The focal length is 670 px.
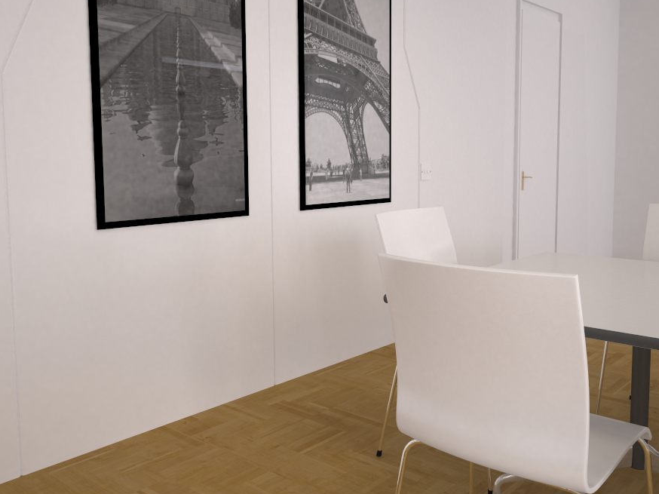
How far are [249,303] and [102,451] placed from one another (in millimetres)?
934

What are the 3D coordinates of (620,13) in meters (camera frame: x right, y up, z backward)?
(3.16, 2.53, -7.16)

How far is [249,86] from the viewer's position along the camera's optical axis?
123 inches

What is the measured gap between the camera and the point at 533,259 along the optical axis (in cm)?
280

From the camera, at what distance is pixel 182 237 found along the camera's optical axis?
2914mm

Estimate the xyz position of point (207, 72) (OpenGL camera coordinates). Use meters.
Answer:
(-0.54, 0.77, -2.91)

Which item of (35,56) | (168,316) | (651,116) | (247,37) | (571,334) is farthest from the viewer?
(651,116)

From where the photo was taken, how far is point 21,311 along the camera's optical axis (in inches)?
95.0

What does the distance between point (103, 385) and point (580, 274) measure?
1.89 m

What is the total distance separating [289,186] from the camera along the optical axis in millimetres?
3382

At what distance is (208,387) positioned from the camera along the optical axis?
10.2 feet

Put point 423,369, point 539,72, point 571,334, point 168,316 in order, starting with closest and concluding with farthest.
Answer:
point 571,334 → point 423,369 → point 168,316 → point 539,72

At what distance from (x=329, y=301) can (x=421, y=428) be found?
6.84 feet

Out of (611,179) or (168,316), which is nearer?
(168,316)

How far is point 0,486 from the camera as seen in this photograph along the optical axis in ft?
7.86

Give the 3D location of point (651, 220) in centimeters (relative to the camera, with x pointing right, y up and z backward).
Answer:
(147, 12, -307)

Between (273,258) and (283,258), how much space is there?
7cm

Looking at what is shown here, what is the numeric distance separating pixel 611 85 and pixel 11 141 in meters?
6.52

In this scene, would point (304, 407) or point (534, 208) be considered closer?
point (304, 407)

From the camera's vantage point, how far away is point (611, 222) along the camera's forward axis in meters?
7.45

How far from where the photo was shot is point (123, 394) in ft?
9.07

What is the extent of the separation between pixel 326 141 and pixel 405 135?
755 millimetres
